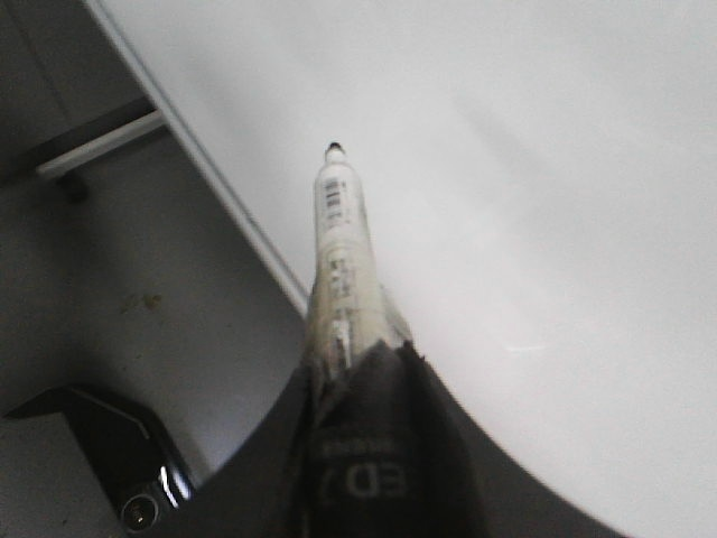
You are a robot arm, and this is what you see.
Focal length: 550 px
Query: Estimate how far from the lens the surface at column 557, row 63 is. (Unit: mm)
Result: 267 mm
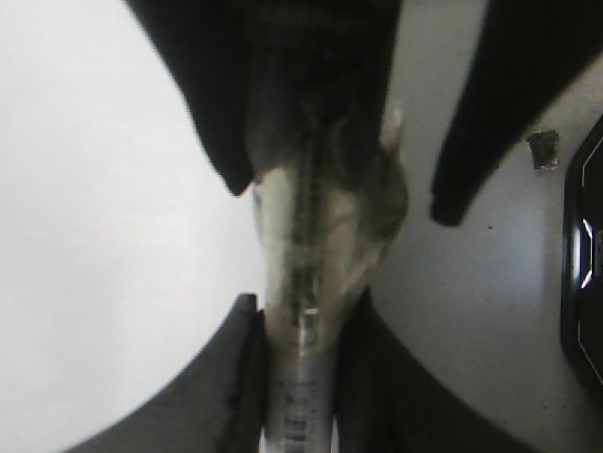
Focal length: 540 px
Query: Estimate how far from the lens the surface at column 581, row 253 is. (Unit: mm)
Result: 876 mm
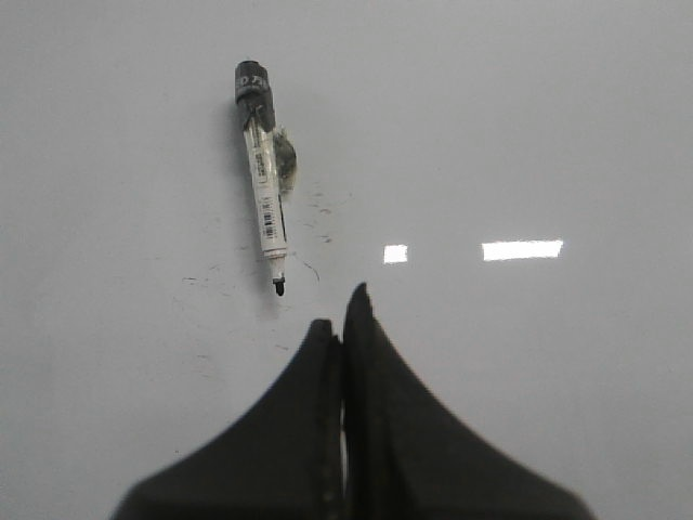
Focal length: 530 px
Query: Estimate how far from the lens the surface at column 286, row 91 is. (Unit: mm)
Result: 339 mm
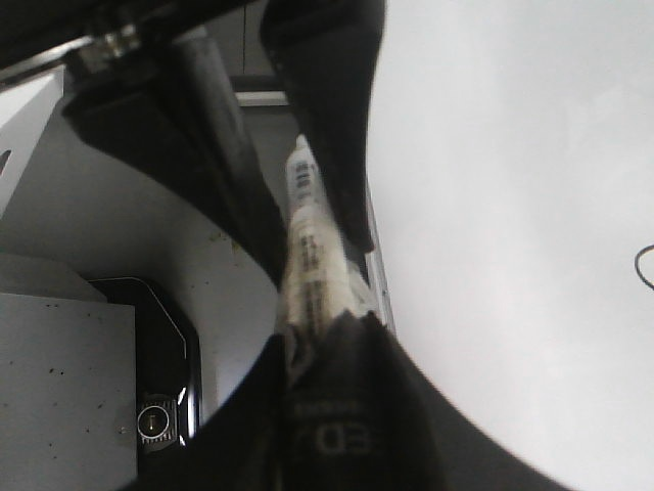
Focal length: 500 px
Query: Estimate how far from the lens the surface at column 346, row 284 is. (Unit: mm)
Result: 123 mm
